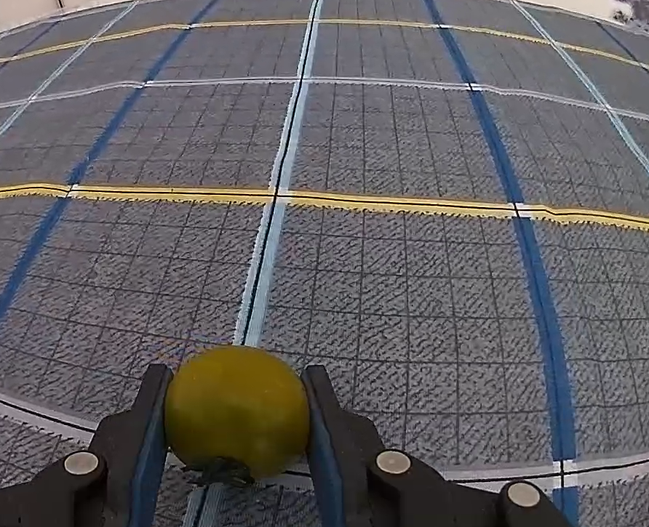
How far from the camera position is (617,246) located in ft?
0.542

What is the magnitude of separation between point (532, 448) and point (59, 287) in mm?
176

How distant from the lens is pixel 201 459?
0.093 metres

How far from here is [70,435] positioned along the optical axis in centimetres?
11.5

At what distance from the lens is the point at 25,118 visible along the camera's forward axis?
245 millimetres

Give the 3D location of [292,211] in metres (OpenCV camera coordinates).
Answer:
(-0.012, -0.020, 0.177)

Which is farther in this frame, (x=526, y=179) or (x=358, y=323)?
(x=526, y=179)

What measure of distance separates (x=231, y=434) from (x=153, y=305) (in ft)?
0.238

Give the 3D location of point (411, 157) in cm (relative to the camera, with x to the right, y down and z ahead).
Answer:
(4.1, -4.8, 20.0)

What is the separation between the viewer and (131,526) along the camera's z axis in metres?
0.060

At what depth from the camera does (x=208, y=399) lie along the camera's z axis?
3.68 inches

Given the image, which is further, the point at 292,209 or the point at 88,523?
the point at 292,209

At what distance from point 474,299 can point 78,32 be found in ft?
1.437

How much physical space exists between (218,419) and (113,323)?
7.2 centimetres

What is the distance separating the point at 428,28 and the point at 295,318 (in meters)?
0.276

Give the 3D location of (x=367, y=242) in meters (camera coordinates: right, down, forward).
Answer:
(0.016, -0.008, 0.166)

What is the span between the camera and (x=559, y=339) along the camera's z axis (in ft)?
0.453

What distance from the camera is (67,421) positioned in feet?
0.386

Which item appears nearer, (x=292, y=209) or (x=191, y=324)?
(x=191, y=324)

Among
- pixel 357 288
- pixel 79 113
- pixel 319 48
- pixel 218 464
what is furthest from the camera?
pixel 319 48

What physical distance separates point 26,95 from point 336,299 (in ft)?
0.969

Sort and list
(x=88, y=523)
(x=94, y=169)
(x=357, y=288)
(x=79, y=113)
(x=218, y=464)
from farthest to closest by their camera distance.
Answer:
(x=79, y=113) > (x=94, y=169) > (x=357, y=288) > (x=218, y=464) > (x=88, y=523)

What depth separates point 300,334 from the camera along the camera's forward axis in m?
0.142
